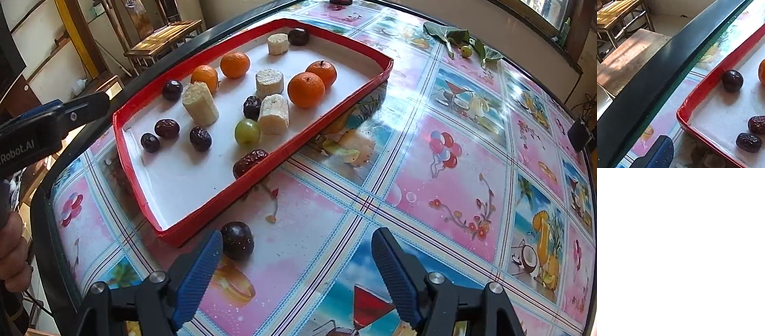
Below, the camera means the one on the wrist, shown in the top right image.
the point at (764, 31) distance to camera	0.26 m
camera-nearest of the point at (614, 106) and the point at (634, 7)	the point at (614, 106)
3D dist the point at (764, 31) to the point at (673, 13)	1.70 m
depth at the point at (673, 13)	1.83 m
camera depth of the point at (670, 119)	0.23 m
the point at (670, 119) distance from the point at (609, 123)	0.09 m
depth at the point at (609, 123)	0.24 m
the point at (612, 147) to the point at (614, 106) dist	0.06 m
